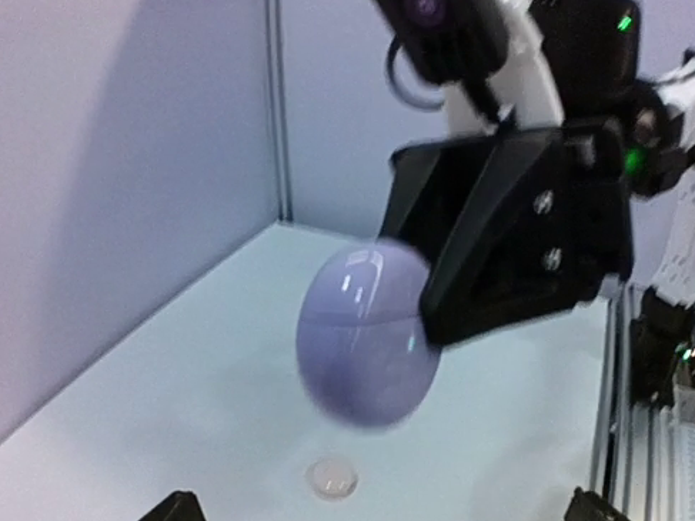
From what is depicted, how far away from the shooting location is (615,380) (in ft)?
2.015

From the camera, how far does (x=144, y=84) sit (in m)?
0.664

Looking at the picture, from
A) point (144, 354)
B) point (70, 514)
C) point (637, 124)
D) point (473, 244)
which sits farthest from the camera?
point (144, 354)

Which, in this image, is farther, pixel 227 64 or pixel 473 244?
pixel 227 64

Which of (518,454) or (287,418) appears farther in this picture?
(287,418)

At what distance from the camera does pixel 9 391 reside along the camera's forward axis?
0.545 m

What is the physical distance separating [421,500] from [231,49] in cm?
78.4

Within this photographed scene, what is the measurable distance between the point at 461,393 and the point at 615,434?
0.708 ft

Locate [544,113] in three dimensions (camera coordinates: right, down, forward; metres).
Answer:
(0.081, -0.062, 0.184)

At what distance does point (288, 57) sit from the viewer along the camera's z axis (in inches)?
36.12

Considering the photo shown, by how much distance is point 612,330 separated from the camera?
0.709 metres

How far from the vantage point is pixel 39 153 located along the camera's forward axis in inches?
21.01

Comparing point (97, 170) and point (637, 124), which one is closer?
point (637, 124)

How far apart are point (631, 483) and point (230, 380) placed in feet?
1.762

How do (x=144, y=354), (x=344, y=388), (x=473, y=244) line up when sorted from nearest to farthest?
(x=344, y=388) < (x=473, y=244) < (x=144, y=354)

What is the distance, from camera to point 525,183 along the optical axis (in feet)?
0.504

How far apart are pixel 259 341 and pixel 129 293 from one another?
0.232 meters

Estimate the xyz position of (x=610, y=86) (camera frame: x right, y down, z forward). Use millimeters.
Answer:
(131, -90, 211)

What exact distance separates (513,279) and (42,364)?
0.670 meters

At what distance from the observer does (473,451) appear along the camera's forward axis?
0.531m

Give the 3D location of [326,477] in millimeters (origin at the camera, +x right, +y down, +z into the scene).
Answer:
(-26, 241, 506)

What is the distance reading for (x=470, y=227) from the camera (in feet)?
0.486

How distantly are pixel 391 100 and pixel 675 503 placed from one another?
2.573 ft
